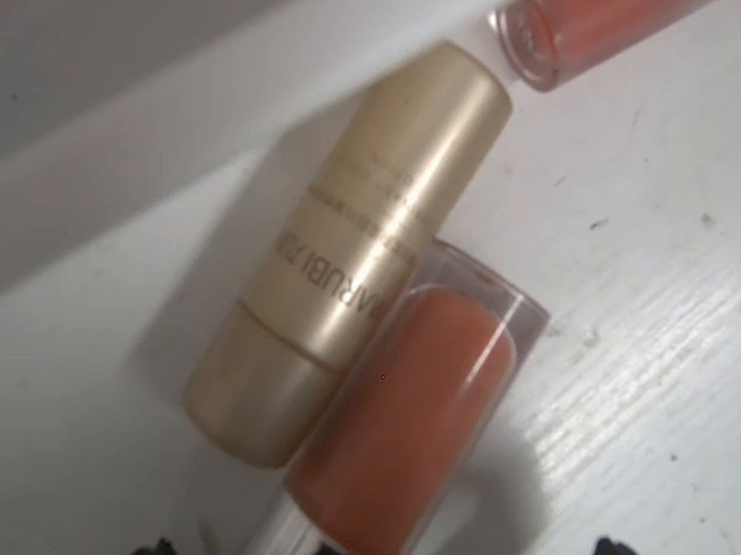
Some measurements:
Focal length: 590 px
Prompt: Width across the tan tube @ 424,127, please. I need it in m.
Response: Approximately 0.020 metres.

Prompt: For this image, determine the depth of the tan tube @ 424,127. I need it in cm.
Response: That's 8.8 centimetres.

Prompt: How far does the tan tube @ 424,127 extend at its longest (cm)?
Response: Around 6.5 centimetres, longest side.

